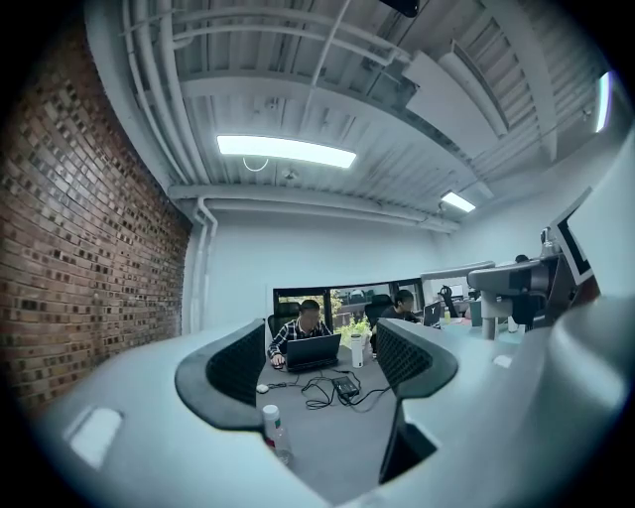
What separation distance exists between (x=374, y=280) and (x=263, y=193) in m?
2.364

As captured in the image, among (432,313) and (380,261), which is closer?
(432,313)

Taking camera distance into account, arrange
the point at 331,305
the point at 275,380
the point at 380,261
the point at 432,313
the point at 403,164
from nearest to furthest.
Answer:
the point at 275,380 < the point at 432,313 < the point at 403,164 < the point at 331,305 < the point at 380,261

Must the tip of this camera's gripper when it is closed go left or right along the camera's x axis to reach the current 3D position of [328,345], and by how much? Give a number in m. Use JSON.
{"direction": "right", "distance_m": 0.051}

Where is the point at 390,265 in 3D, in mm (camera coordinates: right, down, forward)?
(1461, 304, 2912)

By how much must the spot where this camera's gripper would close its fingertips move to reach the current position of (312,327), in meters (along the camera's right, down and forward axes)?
(-0.077, 0.632, 1.122)

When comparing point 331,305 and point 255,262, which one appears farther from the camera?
point 331,305

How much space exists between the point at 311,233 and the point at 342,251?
0.649m

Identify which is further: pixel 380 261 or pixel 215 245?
pixel 380 261

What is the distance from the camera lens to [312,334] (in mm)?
1254

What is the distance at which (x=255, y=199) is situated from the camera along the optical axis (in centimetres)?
184.6

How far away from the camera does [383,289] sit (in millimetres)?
2899

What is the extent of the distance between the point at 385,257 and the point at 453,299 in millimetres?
1731

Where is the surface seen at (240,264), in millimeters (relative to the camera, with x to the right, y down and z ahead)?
(-1164, 201, 2037)

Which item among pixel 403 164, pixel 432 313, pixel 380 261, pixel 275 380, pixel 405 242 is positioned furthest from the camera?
pixel 405 242

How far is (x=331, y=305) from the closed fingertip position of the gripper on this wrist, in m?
2.514

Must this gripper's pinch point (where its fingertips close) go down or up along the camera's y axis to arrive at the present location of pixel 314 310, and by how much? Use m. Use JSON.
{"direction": "down", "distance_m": 0.444}

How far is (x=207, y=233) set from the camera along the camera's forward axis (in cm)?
186.5

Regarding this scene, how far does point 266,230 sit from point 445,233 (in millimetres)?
4348

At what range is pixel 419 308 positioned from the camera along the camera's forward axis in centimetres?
315.0

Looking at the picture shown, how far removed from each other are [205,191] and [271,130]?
3.353 ft

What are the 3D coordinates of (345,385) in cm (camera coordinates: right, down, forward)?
(12.6, 65.6, 57.3)

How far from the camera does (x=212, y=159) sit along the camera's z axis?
1511 millimetres

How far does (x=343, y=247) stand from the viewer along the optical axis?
2.678 meters

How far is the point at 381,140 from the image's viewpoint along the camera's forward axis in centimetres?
151.0

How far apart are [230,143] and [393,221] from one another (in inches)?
102.36

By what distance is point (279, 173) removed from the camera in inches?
77.98
